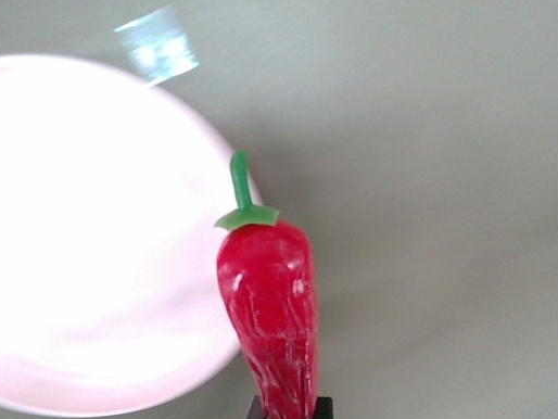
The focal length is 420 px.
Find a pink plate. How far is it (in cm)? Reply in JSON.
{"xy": [100, 187], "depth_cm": 22.5}
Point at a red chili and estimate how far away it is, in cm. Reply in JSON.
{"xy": [264, 257], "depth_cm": 13.2}
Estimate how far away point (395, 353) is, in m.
0.304
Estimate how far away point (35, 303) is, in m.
0.241
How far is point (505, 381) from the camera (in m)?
0.333
